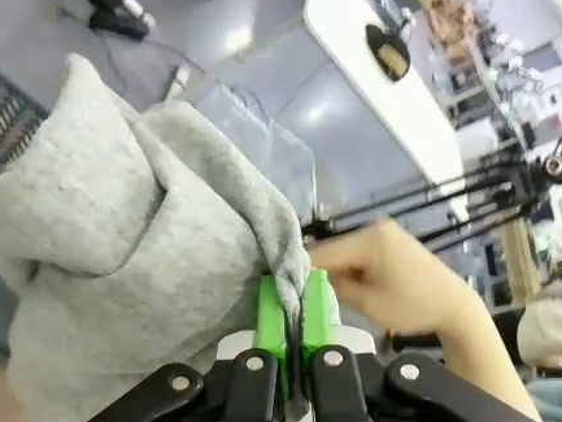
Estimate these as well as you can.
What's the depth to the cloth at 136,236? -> 13 centimetres
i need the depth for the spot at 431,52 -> 679 centimetres
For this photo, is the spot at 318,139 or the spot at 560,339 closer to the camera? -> the spot at 560,339
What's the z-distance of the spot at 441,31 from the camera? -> 668 centimetres
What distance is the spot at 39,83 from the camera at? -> 152 centimetres
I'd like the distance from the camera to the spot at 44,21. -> 159 centimetres
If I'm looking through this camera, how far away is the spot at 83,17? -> 176 centimetres
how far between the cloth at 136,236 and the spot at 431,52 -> 748 centimetres
